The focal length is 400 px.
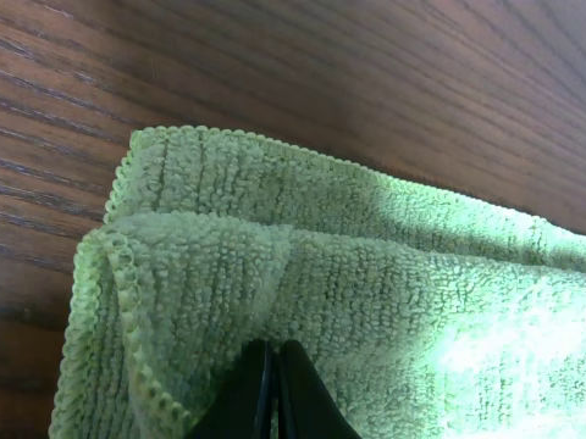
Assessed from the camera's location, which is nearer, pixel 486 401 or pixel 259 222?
pixel 259 222

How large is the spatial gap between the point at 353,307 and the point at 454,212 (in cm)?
5.6

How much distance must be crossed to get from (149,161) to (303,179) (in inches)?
1.55

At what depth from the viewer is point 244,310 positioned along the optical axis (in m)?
0.09

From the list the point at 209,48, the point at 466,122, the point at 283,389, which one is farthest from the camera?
the point at 466,122

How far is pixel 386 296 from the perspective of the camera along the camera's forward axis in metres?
0.10

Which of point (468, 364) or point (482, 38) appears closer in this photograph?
point (468, 364)

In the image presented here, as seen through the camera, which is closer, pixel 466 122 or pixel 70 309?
pixel 70 309

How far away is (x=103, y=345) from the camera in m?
0.08

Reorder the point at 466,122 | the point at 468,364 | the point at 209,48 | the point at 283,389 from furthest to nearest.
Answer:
the point at 466,122 → the point at 468,364 → the point at 209,48 → the point at 283,389

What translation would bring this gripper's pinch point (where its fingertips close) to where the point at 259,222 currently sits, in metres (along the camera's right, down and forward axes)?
(-0.002, -0.033, 0.004)

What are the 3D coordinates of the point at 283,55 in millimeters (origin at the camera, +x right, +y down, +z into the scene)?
(-3, -45, 109)

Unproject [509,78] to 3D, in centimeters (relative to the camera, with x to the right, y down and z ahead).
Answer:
(8.5, -5.6, 16.0)

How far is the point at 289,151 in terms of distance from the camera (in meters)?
0.10

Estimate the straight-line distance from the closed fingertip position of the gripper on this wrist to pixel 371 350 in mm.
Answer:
29

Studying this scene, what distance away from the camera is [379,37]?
0.13 m

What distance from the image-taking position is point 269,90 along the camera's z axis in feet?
0.35

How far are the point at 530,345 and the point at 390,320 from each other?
0.211 feet

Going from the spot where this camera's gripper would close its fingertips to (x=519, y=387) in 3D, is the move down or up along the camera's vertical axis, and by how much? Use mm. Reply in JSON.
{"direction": "down", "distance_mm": 23}

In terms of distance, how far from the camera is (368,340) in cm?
10.4

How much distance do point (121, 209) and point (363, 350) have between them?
6.9 cm

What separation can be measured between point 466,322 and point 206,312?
0.260ft

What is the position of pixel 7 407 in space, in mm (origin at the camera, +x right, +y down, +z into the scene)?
(-55, 37, 73)

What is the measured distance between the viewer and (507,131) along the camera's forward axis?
0.16 metres

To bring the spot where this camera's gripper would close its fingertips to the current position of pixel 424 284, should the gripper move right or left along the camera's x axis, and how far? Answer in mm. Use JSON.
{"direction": "right", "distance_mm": 42}

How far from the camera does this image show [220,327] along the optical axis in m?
0.09

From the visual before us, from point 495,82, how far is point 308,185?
9.8 centimetres
